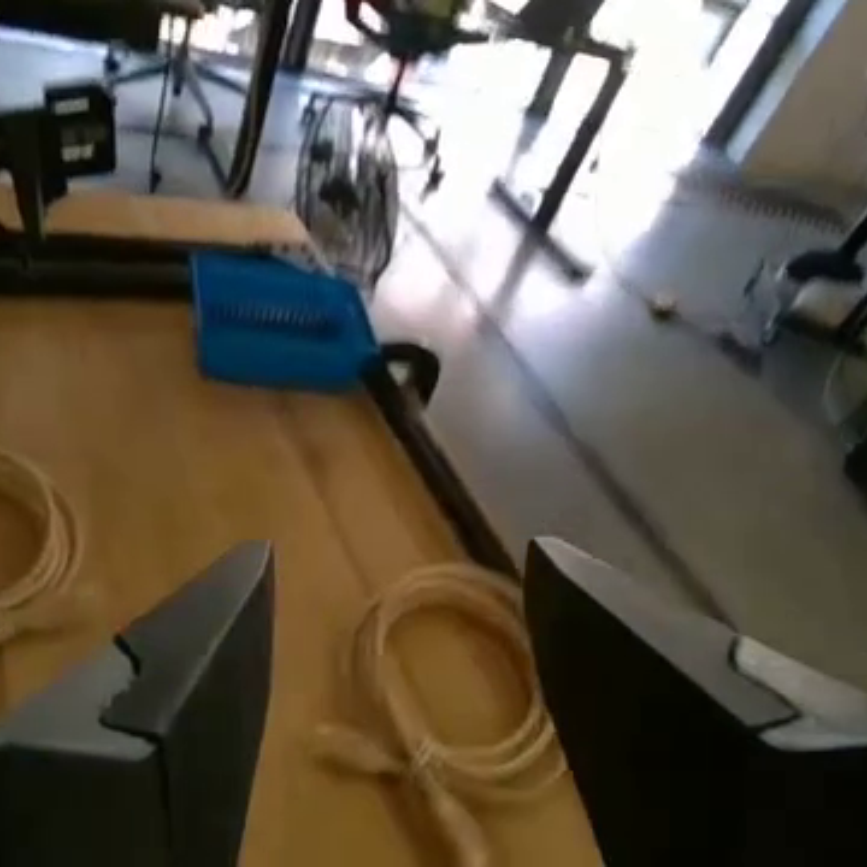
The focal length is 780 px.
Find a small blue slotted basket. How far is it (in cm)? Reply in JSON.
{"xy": [282, 323], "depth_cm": 70.7}
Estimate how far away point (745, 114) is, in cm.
490.7
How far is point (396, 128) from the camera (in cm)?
363.3
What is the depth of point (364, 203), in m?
2.65
